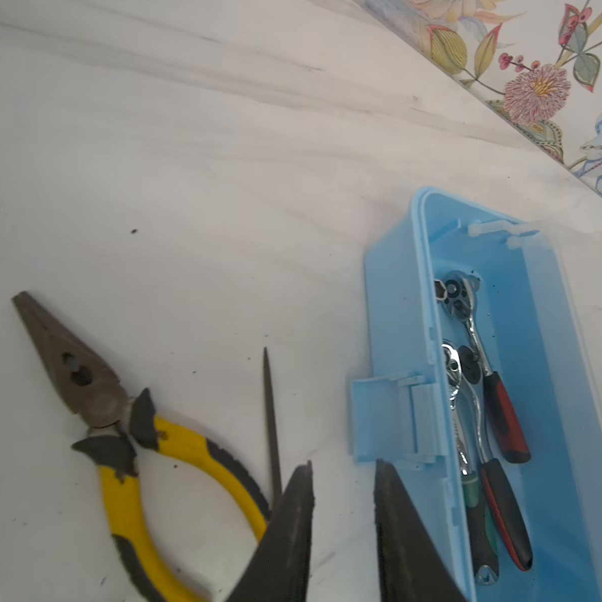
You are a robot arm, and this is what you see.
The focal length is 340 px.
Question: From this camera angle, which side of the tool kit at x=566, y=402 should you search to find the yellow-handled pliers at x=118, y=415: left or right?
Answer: Left

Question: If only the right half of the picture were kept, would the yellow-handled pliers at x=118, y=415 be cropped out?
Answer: Yes

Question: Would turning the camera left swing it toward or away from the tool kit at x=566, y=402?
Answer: Away from

